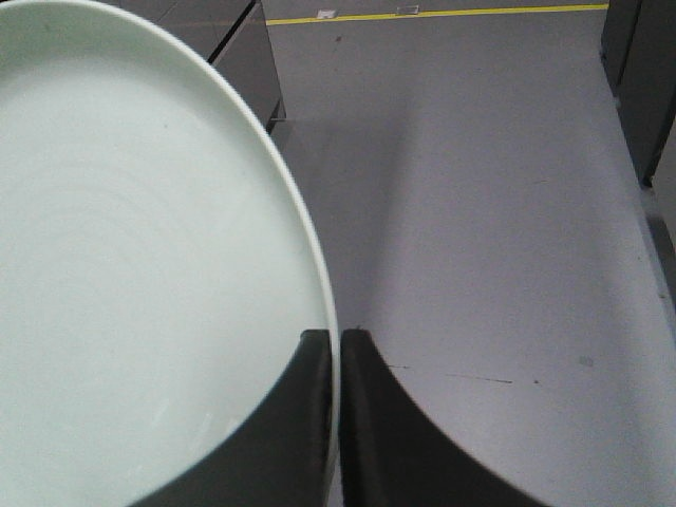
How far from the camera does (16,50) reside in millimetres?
158

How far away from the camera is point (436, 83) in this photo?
2.189 meters

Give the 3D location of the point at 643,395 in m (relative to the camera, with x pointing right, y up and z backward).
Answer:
(0.537, -0.280, -0.911)

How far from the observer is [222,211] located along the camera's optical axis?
0.522 feet

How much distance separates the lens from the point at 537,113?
194.3 centimetres

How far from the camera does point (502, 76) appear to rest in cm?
216.0

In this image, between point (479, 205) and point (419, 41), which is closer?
point (479, 205)

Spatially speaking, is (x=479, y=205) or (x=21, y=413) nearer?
(x=21, y=413)

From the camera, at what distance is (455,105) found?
6.745 ft

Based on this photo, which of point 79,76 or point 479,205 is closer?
point 79,76

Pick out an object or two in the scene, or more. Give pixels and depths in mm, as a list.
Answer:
- plate (136,275): 163 mm

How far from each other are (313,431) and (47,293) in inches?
4.97

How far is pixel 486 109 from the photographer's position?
79.11 inches

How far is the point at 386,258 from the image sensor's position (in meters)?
1.533

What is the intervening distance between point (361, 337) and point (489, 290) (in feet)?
4.465

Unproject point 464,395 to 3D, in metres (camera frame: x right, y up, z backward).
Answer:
(0.296, -0.369, -1.199)

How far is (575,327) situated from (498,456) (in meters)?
0.393

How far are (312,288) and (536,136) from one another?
187.7cm
